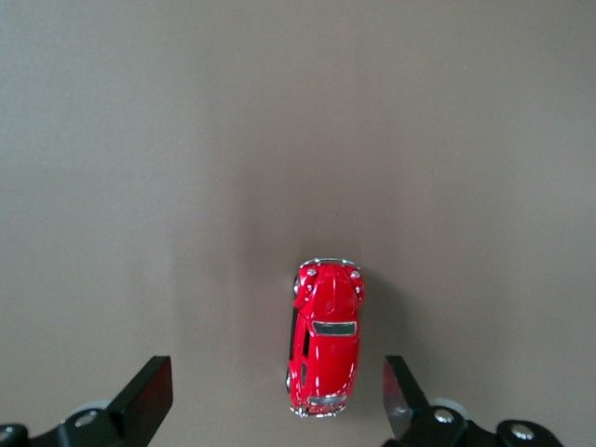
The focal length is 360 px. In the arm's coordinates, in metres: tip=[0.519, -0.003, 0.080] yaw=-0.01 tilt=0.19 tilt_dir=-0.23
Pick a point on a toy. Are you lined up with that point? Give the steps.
Toy: at (330, 283)
Where the gripper would land: (262, 299)
Offset right in the image ≈ 0.045 m
Offset up in the image ≈ 0.012 m
Image right, in the arm's axes = (cos(yaw), sin(yaw)) = (cos(-0.01), sin(-0.01)) = (1.000, -0.010)
Image up, in the arm's axes = (-sin(yaw), cos(yaw)) = (0.010, 1.000)
Move = offset right × image right + offset up × image up = 0.045 × (1.000, -0.010) + 0.012 × (0.010, 1.000) = (0.045, 0.012) m
Target = tip + move = (0.519, -0.003) + (0.045, 0.012) = (0.564, 0.009) m
Length of the move = √(0.045² + 0.012²) = 0.047 m
Lined up (within 0.02 m)? 0.047 ≥ 0.02, so no
